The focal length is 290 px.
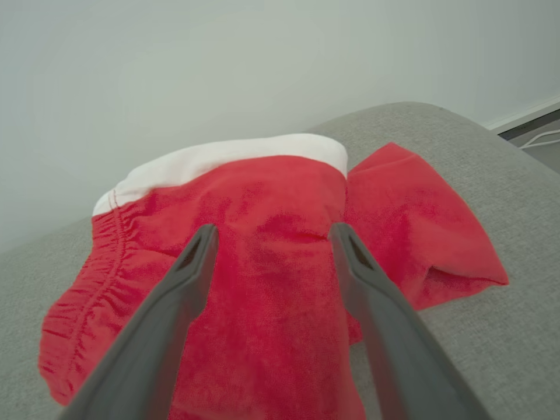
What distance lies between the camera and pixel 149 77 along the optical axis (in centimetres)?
29.5

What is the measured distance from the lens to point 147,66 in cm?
28.8

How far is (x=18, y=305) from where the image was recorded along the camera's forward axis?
0.201 meters

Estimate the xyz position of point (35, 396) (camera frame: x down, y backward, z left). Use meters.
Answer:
(0.111, -0.157, 0.144)

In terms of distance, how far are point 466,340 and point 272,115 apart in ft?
1.002

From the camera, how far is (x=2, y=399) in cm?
15.8

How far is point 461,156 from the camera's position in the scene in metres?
0.241

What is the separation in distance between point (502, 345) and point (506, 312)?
0.019 m

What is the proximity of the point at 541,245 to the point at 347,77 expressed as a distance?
0.908 feet

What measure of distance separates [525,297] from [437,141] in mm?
143

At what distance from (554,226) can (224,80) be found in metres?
0.315

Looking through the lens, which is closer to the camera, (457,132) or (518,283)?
(518,283)

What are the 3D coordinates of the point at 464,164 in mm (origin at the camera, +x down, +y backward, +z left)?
(-36, -234, -145)

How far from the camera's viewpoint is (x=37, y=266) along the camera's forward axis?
0.734 ft

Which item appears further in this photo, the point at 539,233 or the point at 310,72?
the point at 310,72

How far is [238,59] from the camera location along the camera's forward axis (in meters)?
0.311

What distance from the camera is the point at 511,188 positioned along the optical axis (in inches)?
8.42

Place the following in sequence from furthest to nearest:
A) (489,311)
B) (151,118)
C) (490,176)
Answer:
1. (151,118)
2. (490,176)
3. (489,311)

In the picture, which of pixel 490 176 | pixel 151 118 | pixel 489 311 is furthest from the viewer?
pixel 151 118

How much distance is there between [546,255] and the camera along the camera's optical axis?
178 mm

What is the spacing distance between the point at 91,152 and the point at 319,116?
0.290 metres

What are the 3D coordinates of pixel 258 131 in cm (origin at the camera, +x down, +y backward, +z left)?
(-10.3, -37.6, 2.8)

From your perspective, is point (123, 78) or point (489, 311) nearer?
point (489, 311)
